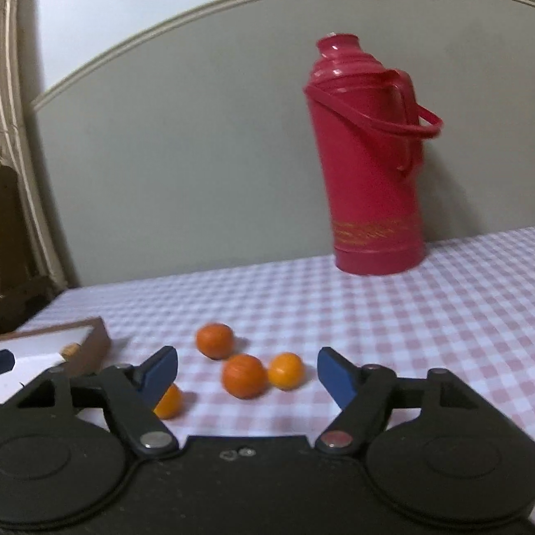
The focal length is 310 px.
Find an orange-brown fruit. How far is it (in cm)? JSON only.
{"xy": [215, 338], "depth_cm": 30.4}
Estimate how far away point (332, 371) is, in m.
0.114
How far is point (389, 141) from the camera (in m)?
0.342
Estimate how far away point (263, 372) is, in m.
0.249
